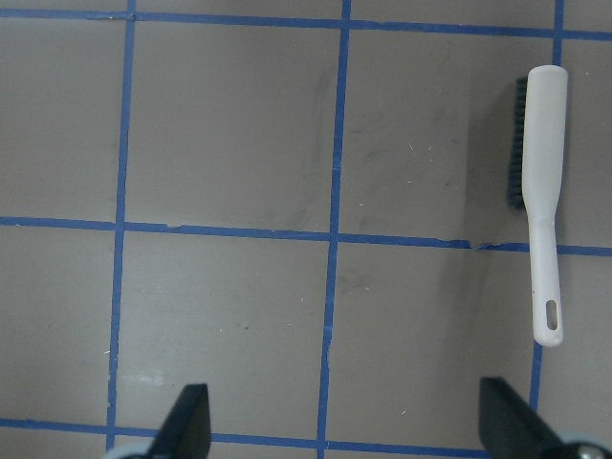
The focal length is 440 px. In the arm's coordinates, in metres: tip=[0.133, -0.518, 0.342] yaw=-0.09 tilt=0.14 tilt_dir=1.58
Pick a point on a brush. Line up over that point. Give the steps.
Brush: at (536, 157)
Where the gripper would land: (326, 292)
Error right in the image ≈ 0.211 m
Error up in the image ≈ 0.135 m
Image right, in the arm's axes = (cos(yaw), sin(yaw)) = (cos(-0.09), sin(-0.09)) = (0.996, -0.090)
Image up, in the arm's axes = (-sin(yaw), cos(yaw)) = (0.090, 0.996)
Move = error right × image right + error up × image up = 0.211 × (0.996, -0.090) + 0.135 × (0.090, 0.996) = (0.222, 0.115) m
Target = tip + move = (0.133, -0.518) + (0.222, 0.115) = (0.355, -0.403) m
Distance to move = √(0.222² + 0.115²) = 0.250 m
Lined up before moving (within 0.02 m)? 0.250 ≥ 0.02, so no
